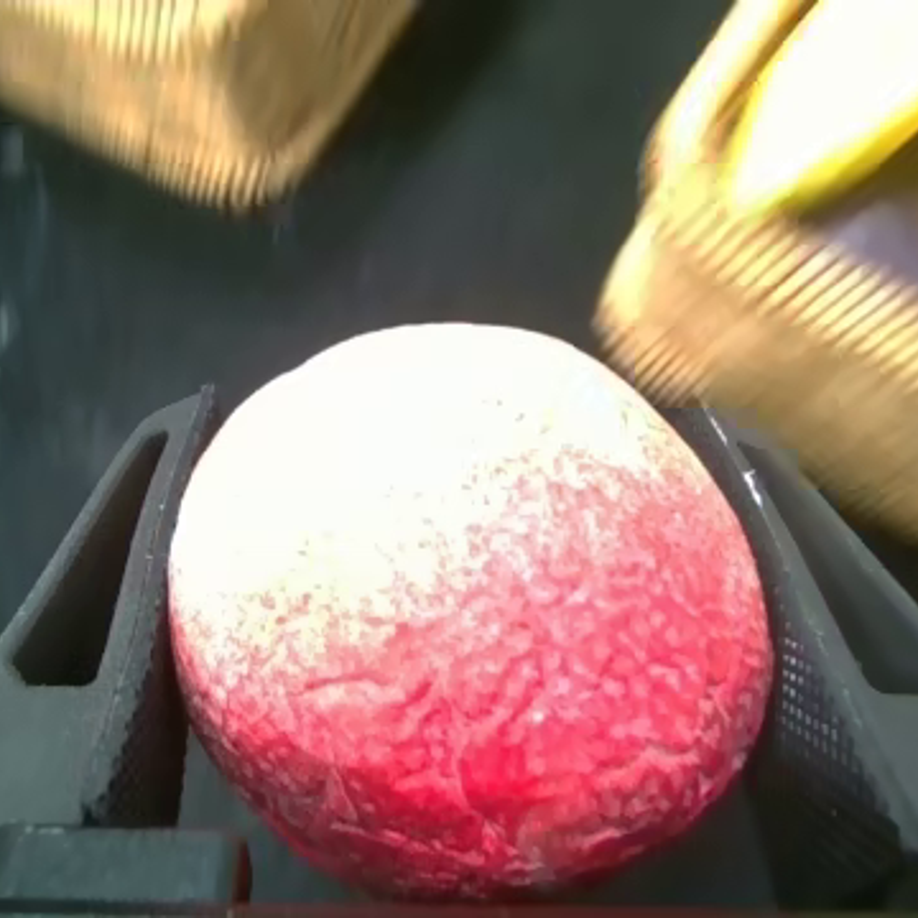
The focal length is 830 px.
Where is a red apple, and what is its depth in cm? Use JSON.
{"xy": [467, 595], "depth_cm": 8.0}
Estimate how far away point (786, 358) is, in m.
0.171
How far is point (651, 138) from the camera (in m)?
0.232
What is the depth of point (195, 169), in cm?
23.2
